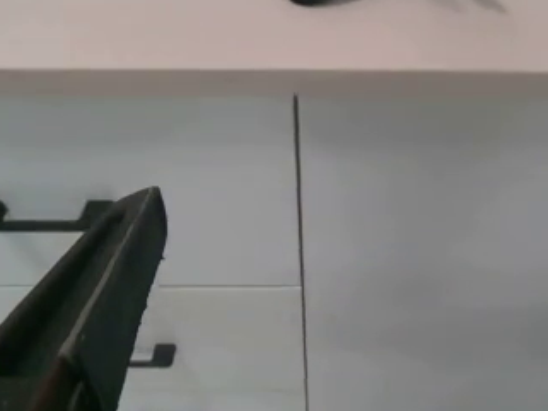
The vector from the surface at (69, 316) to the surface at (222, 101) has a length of 27 cm.
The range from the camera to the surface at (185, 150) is 38 cm.
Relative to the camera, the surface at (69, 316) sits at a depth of 9 cm.
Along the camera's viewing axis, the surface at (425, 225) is 43 cm out.
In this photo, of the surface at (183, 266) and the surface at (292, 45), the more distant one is the surface at (183, 266).
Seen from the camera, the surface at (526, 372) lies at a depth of 64 cm.
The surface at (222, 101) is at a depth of 35 cm.
